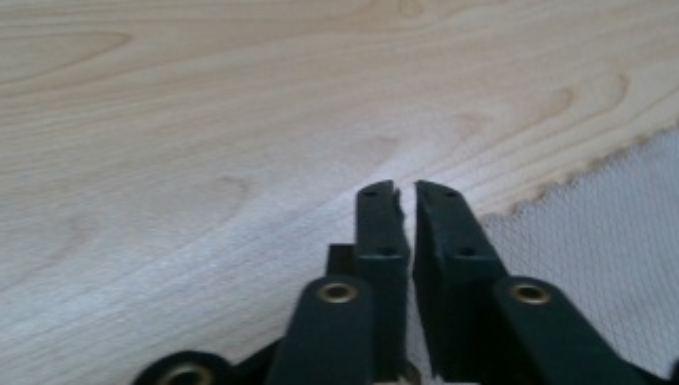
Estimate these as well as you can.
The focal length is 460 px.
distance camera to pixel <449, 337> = 7.6 cm.
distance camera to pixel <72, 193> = 12.4 cm.
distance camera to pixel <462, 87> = 17.0 cm.
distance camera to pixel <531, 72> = 18.1 cm.
